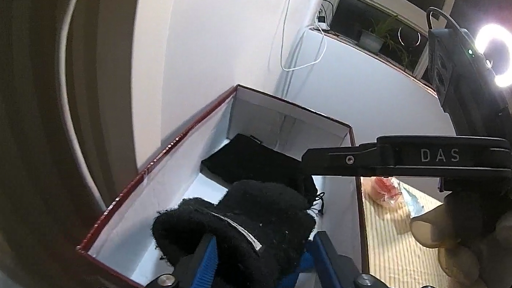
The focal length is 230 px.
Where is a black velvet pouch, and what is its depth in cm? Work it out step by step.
Pixel: (242, 158)
Endpoints: (214, 153), (314, 184)
Size in the image = sqrt((314 - 214)^2 + (184 - 153)^2) = 105 px
Actual size ≈ 15.5 cm
Distance = focal length * actual size / size in the image = 230 * 15.5 / 105 = 34.0 cm
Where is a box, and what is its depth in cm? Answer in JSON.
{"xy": [119, 242], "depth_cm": 14.8}
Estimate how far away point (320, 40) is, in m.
0.614
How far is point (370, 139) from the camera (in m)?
0.763
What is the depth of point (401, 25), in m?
0.980
